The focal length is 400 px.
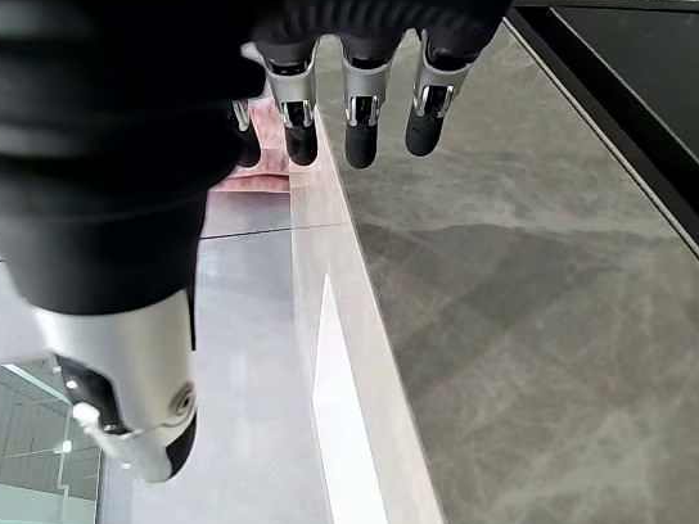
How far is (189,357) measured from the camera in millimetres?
85

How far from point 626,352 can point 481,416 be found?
0.056m

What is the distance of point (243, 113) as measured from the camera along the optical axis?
0.335ft

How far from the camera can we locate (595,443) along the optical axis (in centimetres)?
11.4

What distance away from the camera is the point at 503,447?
0.362 ft

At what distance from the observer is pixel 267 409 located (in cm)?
62.0

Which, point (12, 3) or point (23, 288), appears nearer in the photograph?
point (12, 3)

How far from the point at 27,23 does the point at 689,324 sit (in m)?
0.183

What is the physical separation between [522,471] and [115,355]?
4.10 inches

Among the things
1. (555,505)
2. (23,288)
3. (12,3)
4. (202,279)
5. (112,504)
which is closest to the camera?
(12,3)

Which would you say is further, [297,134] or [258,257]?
[258,257]

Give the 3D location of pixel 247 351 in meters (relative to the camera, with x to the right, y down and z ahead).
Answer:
(-0.178, 0.156, 0.683)

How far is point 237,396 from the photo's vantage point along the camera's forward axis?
631 millimetres

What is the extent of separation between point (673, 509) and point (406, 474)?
7.0 cm

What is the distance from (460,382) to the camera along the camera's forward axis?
12.0cm

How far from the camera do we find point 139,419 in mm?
83

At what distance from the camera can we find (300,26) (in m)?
0.067

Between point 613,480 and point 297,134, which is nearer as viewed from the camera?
point 613,480

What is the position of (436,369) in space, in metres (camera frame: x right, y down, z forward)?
(0.026, 0.033, 0.121)

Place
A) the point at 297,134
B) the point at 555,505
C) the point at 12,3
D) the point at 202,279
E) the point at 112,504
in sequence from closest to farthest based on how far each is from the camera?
the point at 12,3
the point at 555,505
the point at 297,134
the point at 112,504
the point at 202,279

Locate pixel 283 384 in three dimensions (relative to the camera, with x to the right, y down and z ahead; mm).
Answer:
(-110, 204, 648)

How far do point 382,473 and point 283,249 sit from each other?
697mm

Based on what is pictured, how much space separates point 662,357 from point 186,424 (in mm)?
146
